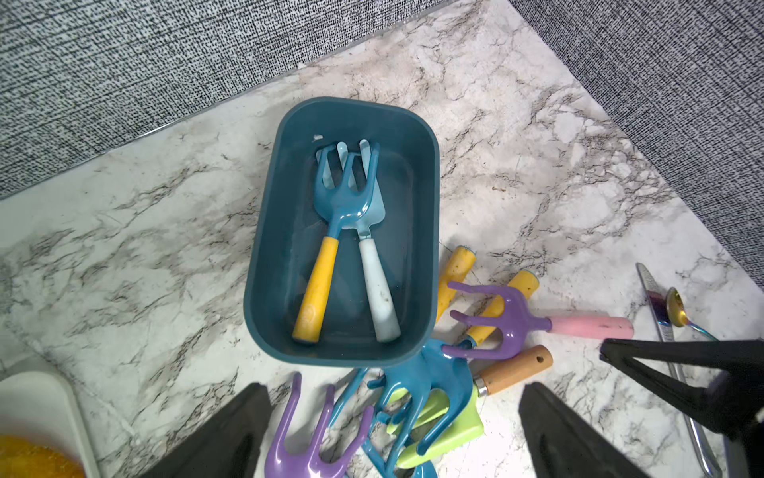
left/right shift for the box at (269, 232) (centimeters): left: 11.0
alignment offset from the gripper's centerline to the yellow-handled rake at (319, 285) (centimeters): left: 6.7 and down: 6.0
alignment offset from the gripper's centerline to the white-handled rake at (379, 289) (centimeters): left: 1.1 and down: 7.2
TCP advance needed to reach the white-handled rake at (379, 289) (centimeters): 15.7
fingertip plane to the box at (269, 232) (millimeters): 158
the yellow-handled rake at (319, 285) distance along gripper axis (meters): 0.146
